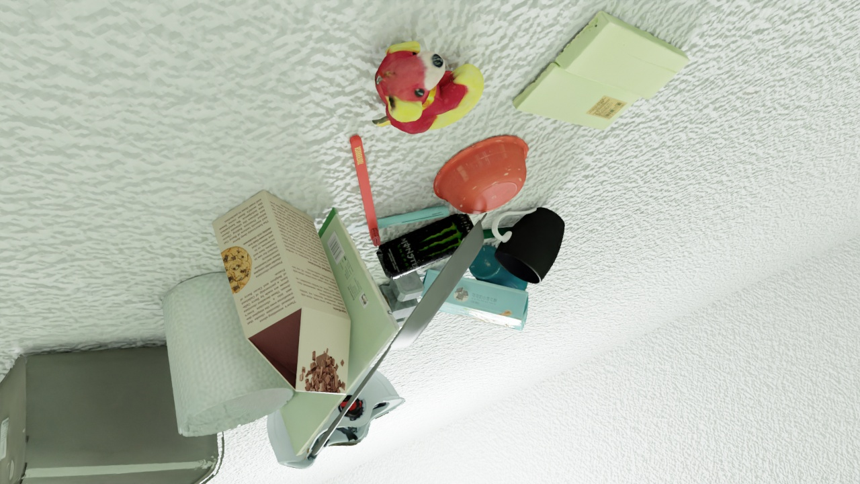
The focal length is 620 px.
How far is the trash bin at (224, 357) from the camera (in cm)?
74.8
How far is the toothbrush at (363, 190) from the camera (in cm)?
70.3
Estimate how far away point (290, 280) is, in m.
0.609
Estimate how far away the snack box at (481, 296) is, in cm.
101.3
